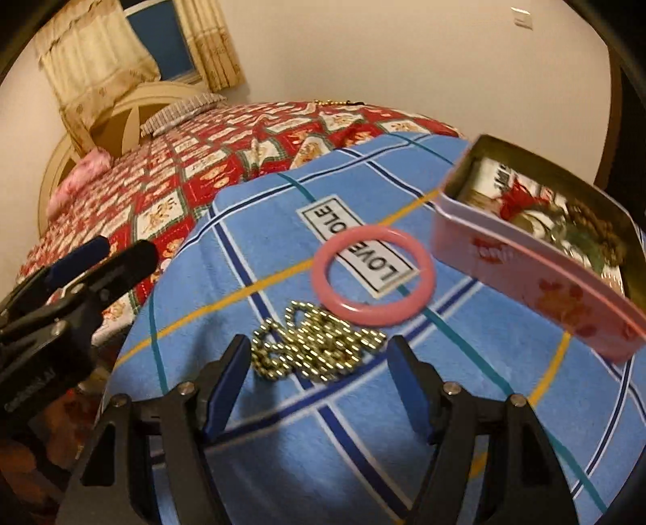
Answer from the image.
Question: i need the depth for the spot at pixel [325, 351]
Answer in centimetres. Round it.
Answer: 12

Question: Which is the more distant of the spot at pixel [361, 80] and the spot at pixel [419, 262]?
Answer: spot at pixel [361, 80]

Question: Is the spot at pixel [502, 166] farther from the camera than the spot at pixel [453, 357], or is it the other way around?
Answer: spot at pixel [502, 166]

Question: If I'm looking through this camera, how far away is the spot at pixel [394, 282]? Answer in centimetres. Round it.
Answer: 15

